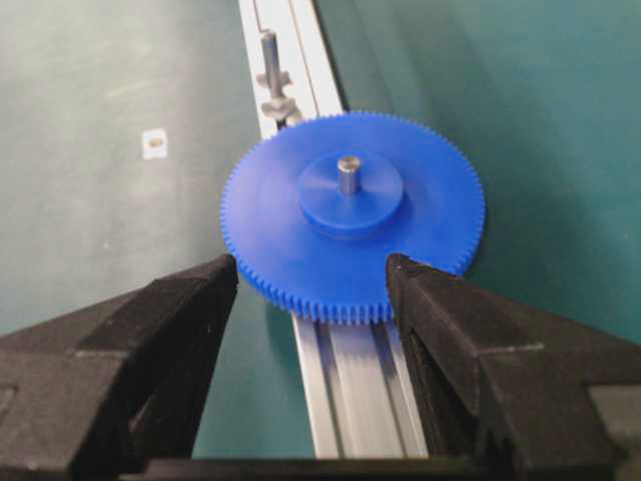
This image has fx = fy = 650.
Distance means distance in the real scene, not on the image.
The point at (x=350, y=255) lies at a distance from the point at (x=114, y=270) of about 15.8 centimeters.
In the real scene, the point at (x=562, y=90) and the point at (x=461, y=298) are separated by 42.4 centimeters, point to point.
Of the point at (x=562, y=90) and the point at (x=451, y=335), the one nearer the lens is the point at (x=451, y=335).
